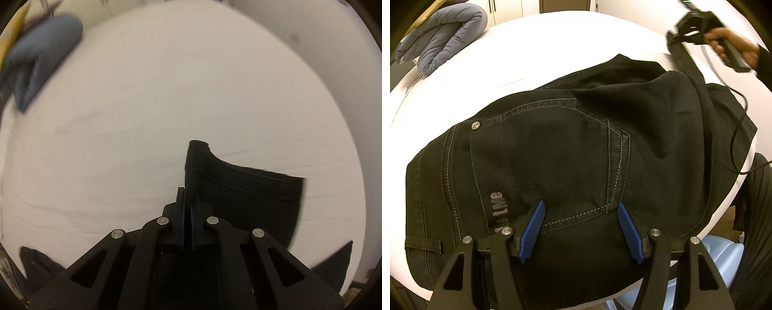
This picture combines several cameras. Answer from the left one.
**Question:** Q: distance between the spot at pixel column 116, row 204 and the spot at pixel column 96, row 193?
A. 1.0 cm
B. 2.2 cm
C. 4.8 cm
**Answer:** C

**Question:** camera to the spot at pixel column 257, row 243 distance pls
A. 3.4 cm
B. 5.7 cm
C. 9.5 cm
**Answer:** B

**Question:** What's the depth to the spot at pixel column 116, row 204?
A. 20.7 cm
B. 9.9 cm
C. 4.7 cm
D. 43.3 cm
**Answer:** A

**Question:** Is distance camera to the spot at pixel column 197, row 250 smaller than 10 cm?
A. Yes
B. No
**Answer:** A

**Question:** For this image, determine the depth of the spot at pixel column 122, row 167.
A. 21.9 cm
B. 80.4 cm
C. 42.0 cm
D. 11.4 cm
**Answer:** A

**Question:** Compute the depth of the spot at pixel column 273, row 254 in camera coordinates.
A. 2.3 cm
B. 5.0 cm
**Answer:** B

